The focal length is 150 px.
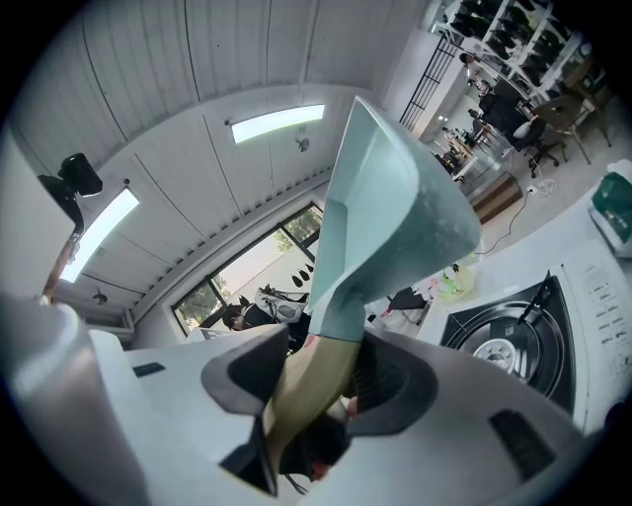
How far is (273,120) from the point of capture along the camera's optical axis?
1.212 meters

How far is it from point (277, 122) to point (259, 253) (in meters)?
2.272

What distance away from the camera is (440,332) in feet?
0.755

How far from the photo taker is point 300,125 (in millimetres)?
1828

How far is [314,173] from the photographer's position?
3127 mm

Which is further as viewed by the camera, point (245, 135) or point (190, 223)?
point (190, 223)

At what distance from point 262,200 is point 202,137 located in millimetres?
1551

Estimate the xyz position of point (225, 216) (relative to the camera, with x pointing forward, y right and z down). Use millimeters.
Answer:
(2233, -1567, -655)

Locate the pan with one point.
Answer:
(394,213)

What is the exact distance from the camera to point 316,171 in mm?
3111

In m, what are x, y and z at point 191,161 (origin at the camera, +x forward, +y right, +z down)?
(1.180, -1.406, -1.037)

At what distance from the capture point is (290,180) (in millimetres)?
2766

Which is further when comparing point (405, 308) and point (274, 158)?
point (274, 158)

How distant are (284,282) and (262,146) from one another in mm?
2269

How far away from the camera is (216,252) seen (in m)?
2.404

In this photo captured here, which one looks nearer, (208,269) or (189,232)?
(189,232)

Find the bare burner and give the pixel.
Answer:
(511, 337)

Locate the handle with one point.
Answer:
(311, 387)

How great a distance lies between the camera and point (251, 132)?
118.0cm

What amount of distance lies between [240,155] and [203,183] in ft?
1.929
